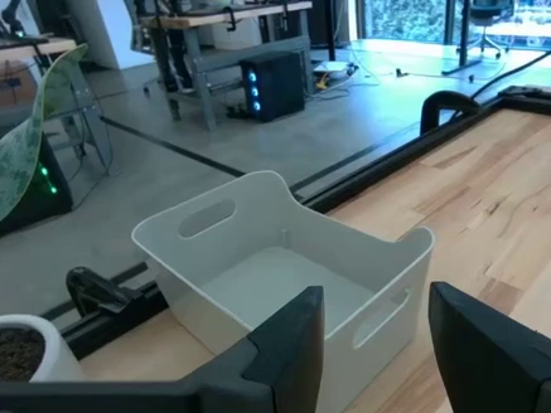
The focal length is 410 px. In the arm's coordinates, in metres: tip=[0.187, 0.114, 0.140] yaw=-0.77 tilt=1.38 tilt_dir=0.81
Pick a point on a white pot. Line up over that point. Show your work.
White pot: at (59, 367)
Spot straight below the gripper: below the image
Error right in the image ≈ -0.161 m
Error up in the image ≈ 0.061 m
Image right, in the arm's axes = (cos(yaw), sin(yaw)) = (cos(-0.77), sin(-0.77)) = (0.718, -0.696)
Image up, in the arm's axes = (-sin(yaw), cos(yaw)) = (0.696, 0.718)
Move = error right × image right + error up × image up = -0.161 × (0.718, -0.696) + 0.061 × (0.696, 0.718) = (-0.073, 0.156) m
New position = tip + move = (0.187, 0.114) + (-0.073, 0.156) = (0.114, 0.270) m
Length of the move = √((-0.073)² + 0.156²) = 0.172 m
Lined up already (within 0.02 m)? 0.172 ≥ 0.02, so no
